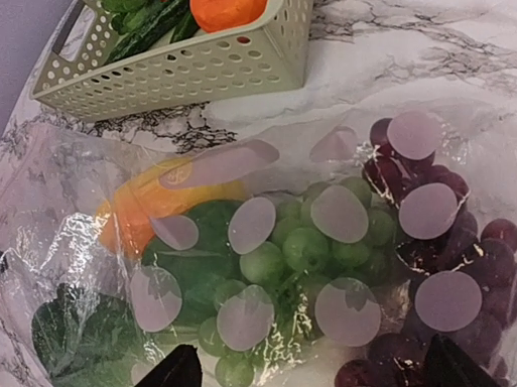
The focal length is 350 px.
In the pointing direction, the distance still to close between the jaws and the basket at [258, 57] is seventeen centimetres.
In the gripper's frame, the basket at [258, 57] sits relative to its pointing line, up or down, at seven centimetres up.
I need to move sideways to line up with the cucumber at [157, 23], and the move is sixteen centimetres to the left.
